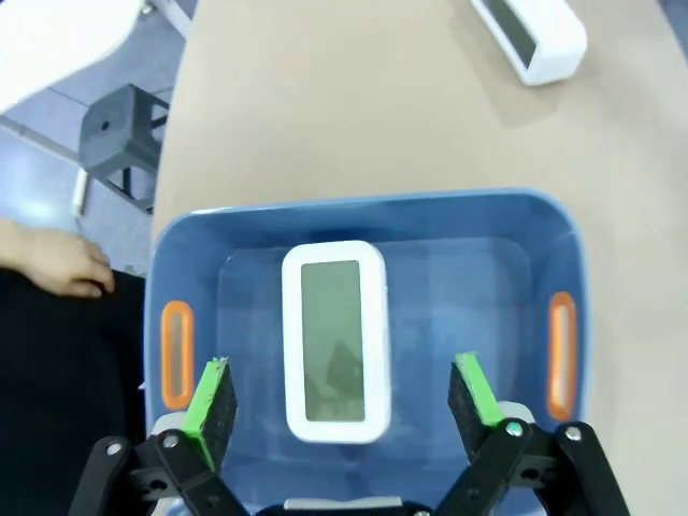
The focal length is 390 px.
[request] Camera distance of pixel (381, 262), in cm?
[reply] ~26.0 cm
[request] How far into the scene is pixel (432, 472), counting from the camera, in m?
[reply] ~0.277 m
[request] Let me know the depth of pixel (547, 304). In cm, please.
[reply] ~24.5 cm
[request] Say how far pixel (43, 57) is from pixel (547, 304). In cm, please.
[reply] ~92.5 cm
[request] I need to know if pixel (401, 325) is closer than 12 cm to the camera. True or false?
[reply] false
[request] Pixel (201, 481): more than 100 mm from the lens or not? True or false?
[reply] false
